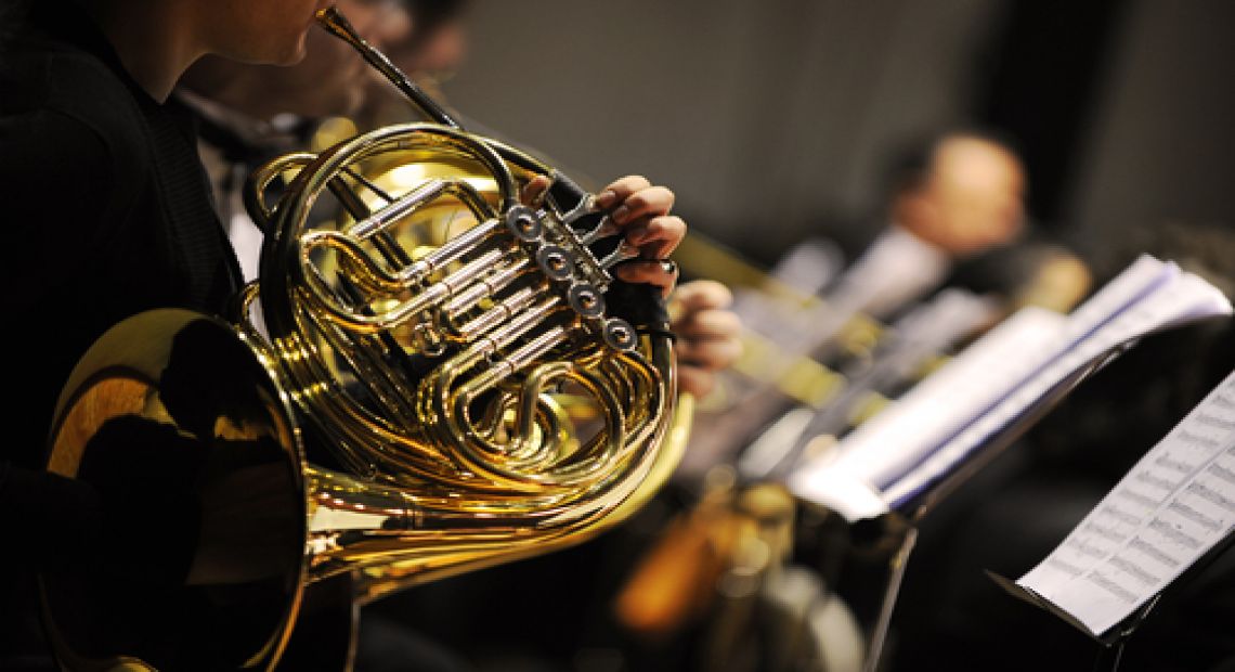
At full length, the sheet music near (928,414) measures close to 0.9 ft.
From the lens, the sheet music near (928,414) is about 5.4 ft away.
